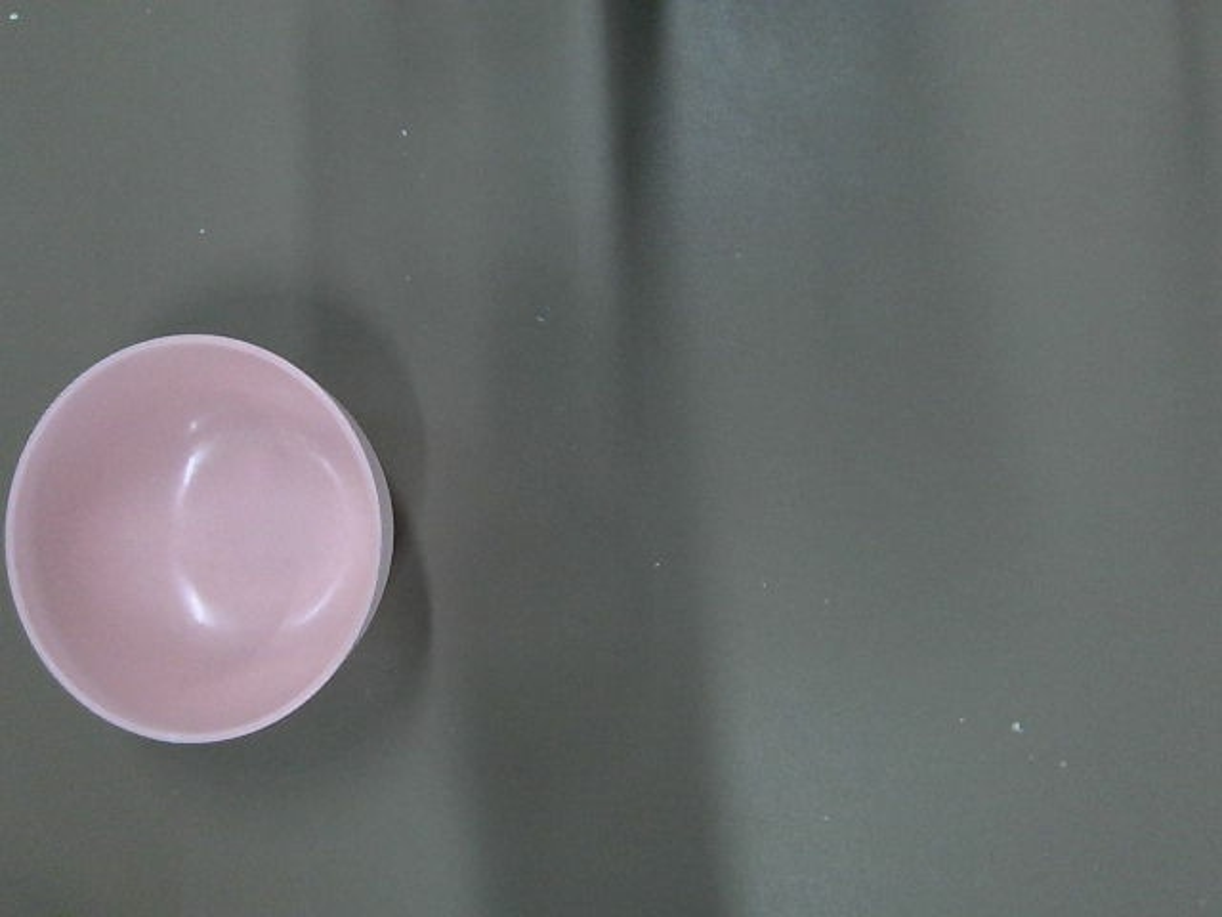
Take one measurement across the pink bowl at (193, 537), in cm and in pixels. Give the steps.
Physical size: about 13.6 cm
Edges: (55, 399), (332, 676)
Apparent size = sqrt((332 - 55)^2 + (676 - 399)^2) = 392 px
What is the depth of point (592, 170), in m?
0.34
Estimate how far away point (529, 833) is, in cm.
33.3
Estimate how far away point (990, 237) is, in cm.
31.5
